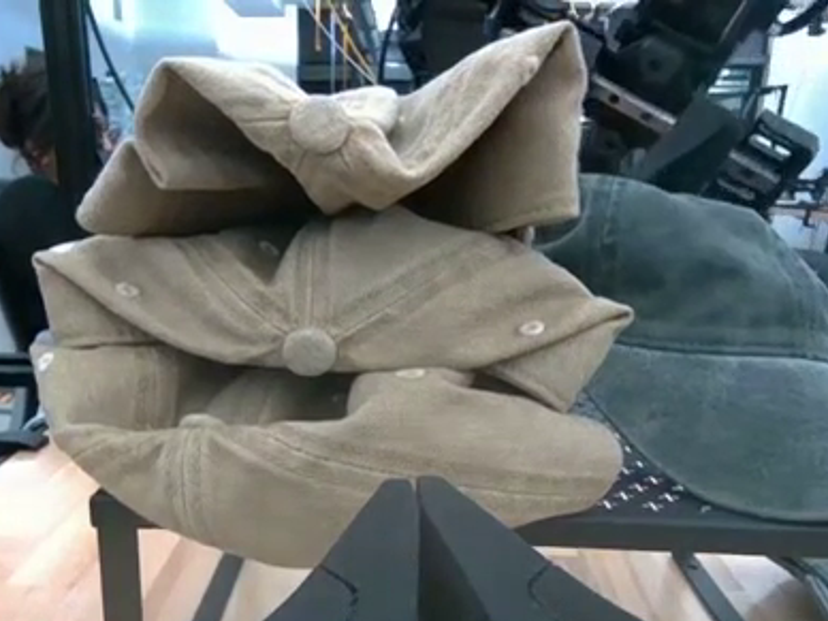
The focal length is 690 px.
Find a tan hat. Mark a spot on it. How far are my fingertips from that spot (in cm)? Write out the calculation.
Where the fingertips would meet: pixel (424, 505), depth: about 10.9 cm
Tan hat: pixel (182, 178), depth: about 19.6 cm
Forward = object depth - fingertip depth = 19.6 - 10.9 = 8.7 cm
Right of the fingertips: about -6.0 cm
Down from the fingertips: about -7.8 cm
Straight-line distance = sqrt(forward^2 + right^2 + down^2) = sqrt(8.7^2 + (-6.0)^2 + (-7.8)^2) = 13.1 cm
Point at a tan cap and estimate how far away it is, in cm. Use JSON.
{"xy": [250, 455], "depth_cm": 19.0}
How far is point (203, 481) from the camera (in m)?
0.192
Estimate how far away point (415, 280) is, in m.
0.197
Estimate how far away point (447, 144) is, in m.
0.188
